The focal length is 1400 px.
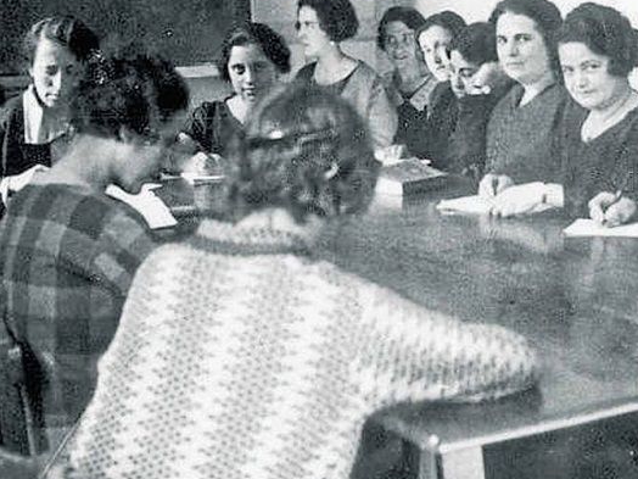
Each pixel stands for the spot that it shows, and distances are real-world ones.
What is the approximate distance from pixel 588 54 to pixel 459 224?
575 millimetres

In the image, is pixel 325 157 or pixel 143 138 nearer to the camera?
pixel 325 157

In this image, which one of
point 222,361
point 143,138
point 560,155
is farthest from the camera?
point 560,155

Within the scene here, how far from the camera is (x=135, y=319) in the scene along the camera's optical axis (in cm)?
159

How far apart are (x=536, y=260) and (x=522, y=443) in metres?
0.37

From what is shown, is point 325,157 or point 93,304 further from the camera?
point 93,304

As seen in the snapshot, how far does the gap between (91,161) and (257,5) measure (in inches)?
156

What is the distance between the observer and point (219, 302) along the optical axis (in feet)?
5.14

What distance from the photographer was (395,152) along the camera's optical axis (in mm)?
4246

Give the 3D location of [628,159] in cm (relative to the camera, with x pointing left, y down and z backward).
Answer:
(-76, -20, -338)

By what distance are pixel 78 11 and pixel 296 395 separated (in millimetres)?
4488

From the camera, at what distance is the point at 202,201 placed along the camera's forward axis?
3815 mm

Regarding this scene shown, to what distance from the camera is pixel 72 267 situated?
2224 millimetres

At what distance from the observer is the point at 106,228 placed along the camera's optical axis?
2213 mm

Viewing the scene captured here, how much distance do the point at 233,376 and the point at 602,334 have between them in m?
0.80

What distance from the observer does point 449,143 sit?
456 centimetres

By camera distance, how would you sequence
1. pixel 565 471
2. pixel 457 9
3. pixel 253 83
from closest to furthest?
pixel 565 471 → pixel 253 83 → pixel 457 9

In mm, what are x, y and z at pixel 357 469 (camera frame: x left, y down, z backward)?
(-76, 450, -2763)

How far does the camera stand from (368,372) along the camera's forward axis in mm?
1613

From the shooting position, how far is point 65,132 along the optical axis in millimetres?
4201

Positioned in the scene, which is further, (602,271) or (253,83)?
(253,83)

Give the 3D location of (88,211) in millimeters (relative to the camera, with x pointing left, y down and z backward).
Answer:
(359, -45, -2224)

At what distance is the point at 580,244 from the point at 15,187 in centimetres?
169
